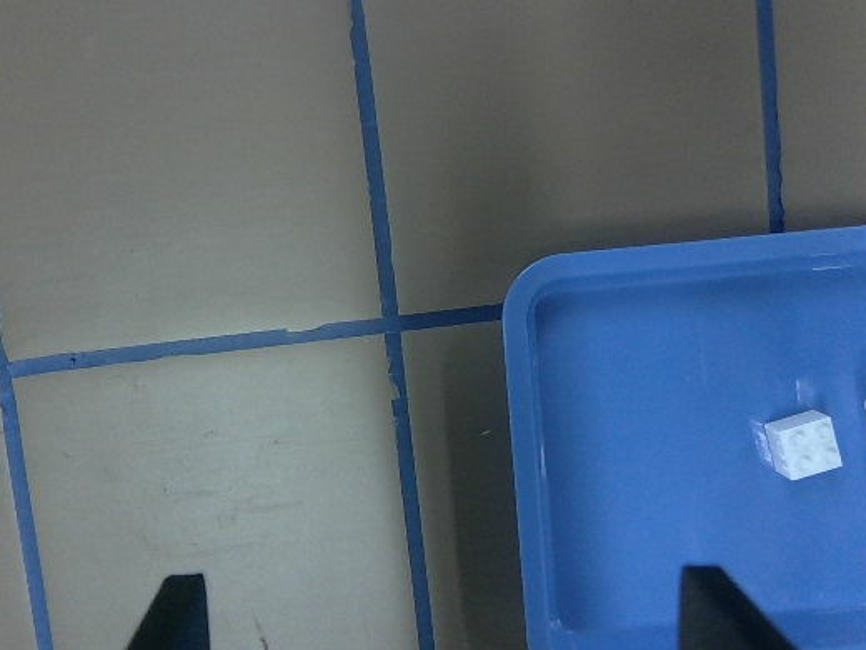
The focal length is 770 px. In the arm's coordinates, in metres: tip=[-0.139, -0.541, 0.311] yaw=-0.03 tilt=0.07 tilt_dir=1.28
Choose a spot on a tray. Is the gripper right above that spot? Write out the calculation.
Tray: pixel (651, 355)
Where the gripper would land: (393, 380)
Error right in the image ~ 0.160 m
Error up in the image ~ 0.011 m
Image right, in the arm's axes = (cos(yaw), sin(yaw)) = (cos(-0.03), sin(-0.03)) = (1.000, -0.030)
Image up, in the arm's axes = (-sin(yaw), cos(yaw)) = (0.030, 1.000)
Move = error right * image right + error up * image up = 0.160 * (1.000, -0.030) + 0.011 * (0.030, 1.000) = (0.160, 0.006) m
New position = tip + move = (-0.139, -0.541) + (0.160, 0.006) = (0.021, -0.535) m
Distance to move = sqrt(0.160**2 + 0.006**2) = 0.160 m
Lined up (within 0.02 m)? 0.160 >= 0.02, so no
